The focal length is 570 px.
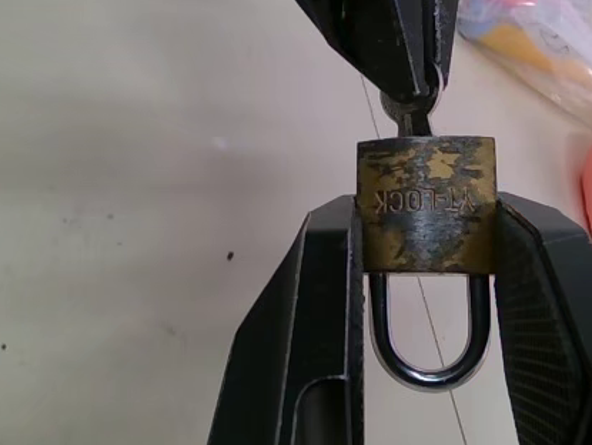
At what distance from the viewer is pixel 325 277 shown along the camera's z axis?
0.237ft

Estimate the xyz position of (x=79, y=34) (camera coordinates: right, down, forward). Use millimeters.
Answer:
(-74, -65, 193)

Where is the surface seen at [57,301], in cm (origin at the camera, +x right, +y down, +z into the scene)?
(-6.3, 2.1, 15.5)

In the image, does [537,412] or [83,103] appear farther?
[83,103]

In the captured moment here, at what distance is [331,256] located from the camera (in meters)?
0.08

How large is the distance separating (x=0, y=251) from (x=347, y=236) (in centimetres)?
10.9

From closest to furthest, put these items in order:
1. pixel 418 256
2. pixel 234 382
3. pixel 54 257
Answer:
pixel 234 382 → pixel 418 256 → pixel 54 257

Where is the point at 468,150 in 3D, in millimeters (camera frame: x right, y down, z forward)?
(30, -13, 96)

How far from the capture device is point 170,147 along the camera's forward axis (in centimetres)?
19.7

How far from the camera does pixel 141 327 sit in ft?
0.55

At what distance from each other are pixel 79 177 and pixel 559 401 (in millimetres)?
148

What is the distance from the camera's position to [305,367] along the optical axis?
62mm

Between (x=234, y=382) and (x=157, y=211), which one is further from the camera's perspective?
(x=157, y=211)

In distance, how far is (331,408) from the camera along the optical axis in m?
0.06

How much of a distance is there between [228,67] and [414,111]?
5.68 inches

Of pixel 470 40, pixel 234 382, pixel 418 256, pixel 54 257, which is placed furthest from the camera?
pixel 470 40

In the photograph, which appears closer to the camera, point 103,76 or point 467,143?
point 467,143

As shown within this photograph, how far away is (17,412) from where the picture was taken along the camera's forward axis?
139 mm

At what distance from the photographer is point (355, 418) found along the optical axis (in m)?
0.07

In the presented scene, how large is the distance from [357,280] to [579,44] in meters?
0.44

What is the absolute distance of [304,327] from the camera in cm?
6.6

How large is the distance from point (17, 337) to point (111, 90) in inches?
3.42

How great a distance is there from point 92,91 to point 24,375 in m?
0.09
